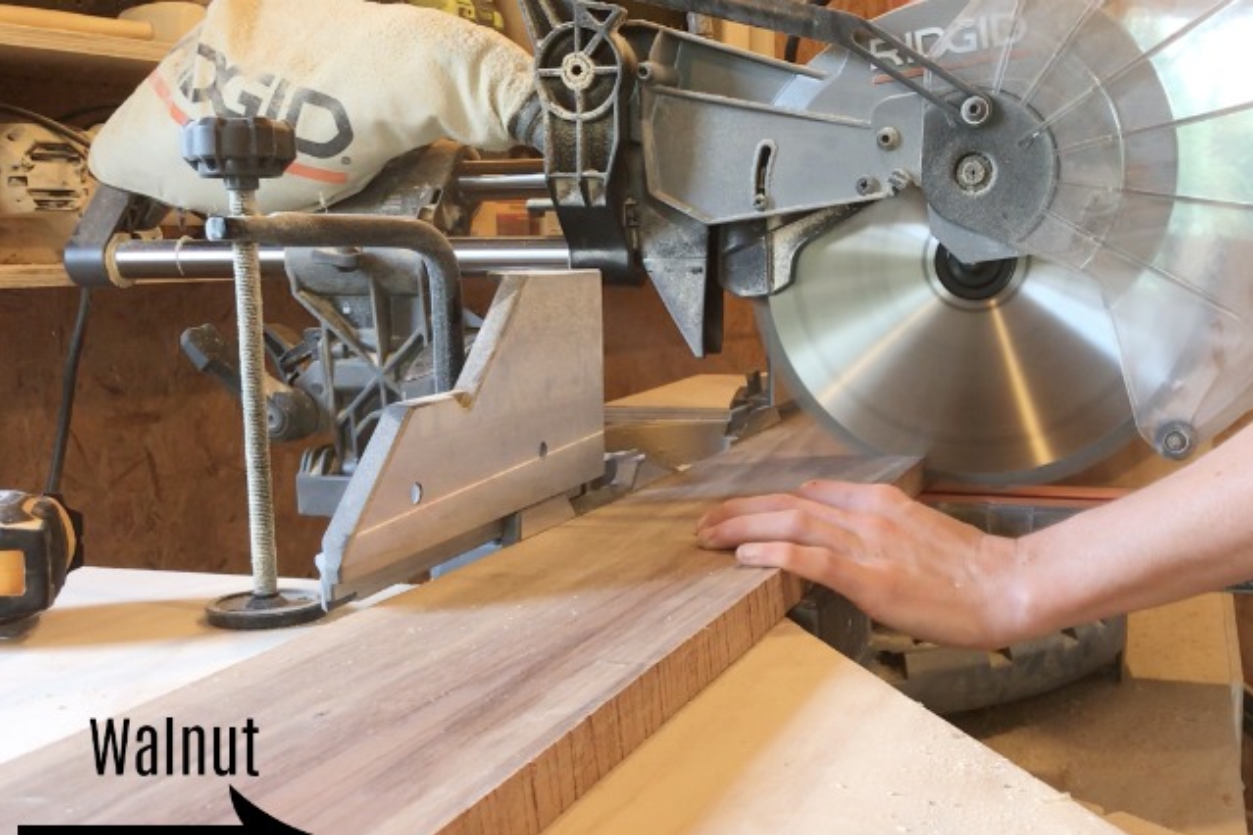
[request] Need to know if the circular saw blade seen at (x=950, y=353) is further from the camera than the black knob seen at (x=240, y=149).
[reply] yes
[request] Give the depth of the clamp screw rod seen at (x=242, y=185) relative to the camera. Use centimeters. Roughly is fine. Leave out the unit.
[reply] 82
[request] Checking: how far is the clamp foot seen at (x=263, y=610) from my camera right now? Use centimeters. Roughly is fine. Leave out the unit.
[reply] 88
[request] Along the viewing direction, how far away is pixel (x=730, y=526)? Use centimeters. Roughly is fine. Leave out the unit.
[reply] 105
